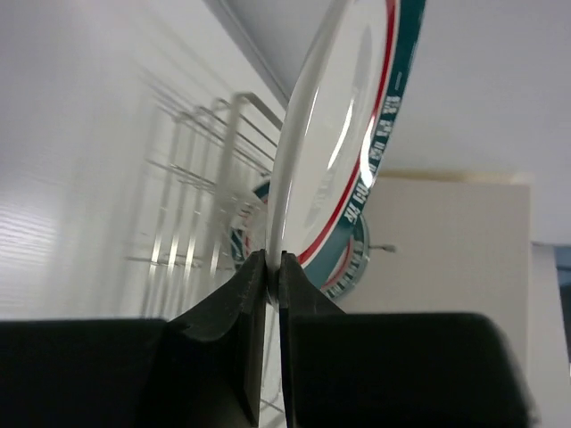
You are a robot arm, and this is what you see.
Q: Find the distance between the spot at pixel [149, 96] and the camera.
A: 37.3 centimetres
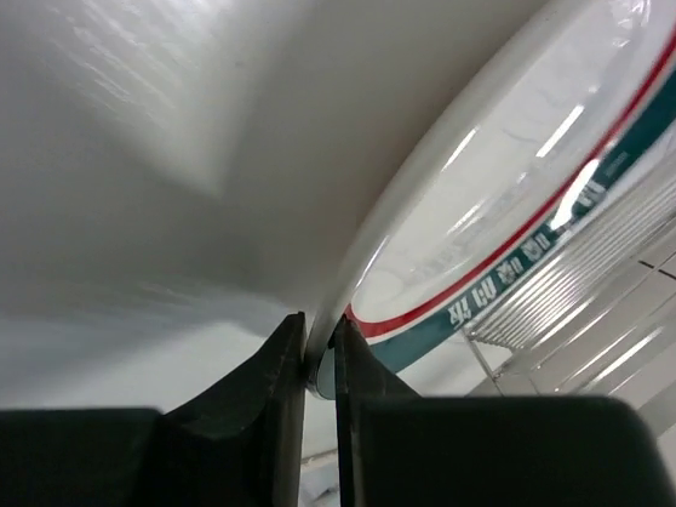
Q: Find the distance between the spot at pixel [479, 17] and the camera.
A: 11.2 centimetres
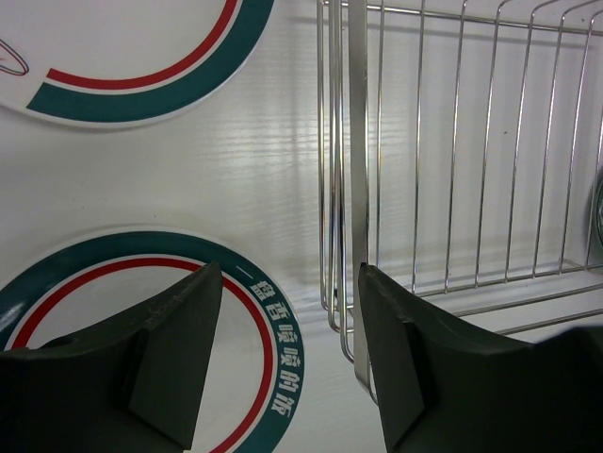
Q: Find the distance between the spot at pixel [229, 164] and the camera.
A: 23.7 centimetres
